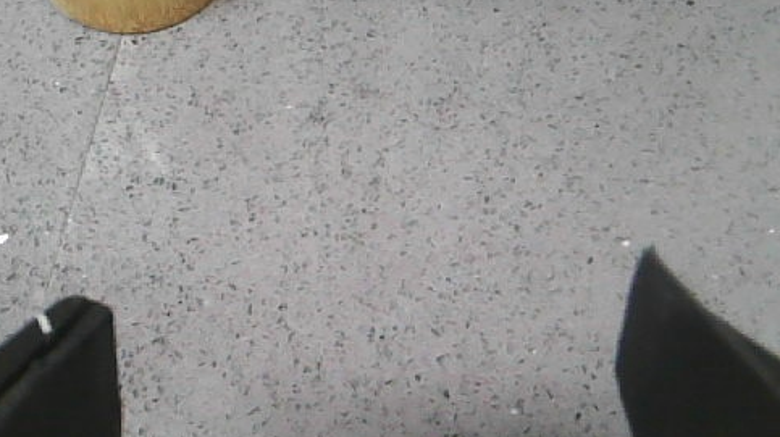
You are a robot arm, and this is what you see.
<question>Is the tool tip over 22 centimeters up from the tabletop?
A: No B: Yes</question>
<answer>A</answer>
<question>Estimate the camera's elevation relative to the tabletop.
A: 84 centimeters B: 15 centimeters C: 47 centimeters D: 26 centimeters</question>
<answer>D</answer>
